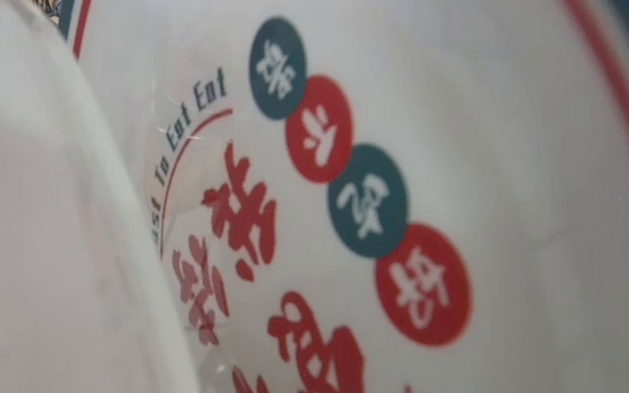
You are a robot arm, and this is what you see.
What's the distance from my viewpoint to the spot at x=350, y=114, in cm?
9.7
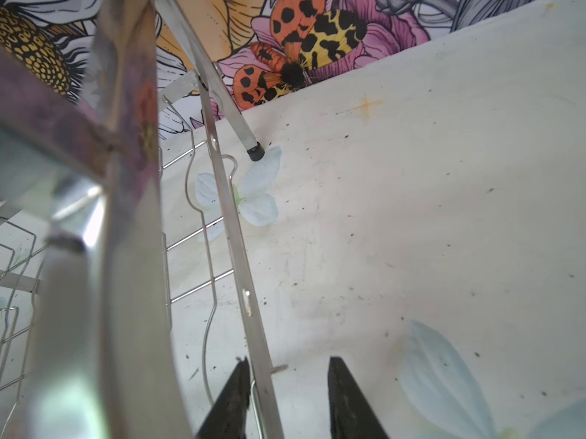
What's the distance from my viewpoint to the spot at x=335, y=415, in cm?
7.6
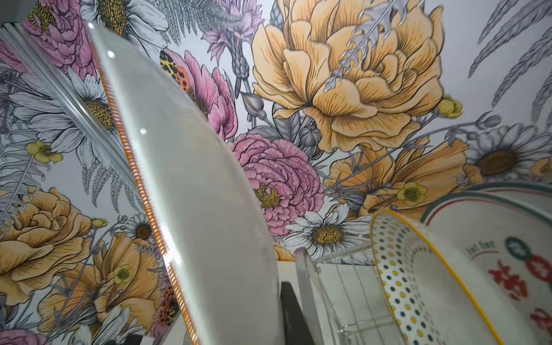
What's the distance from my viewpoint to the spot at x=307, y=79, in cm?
39.3
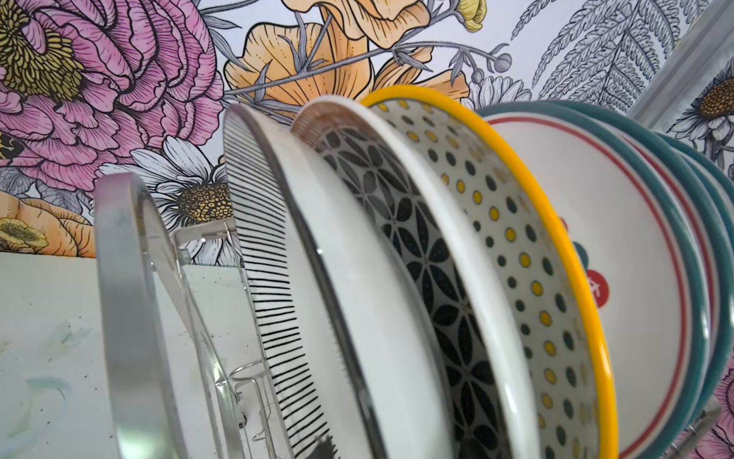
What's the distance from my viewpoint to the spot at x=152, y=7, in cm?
36.2
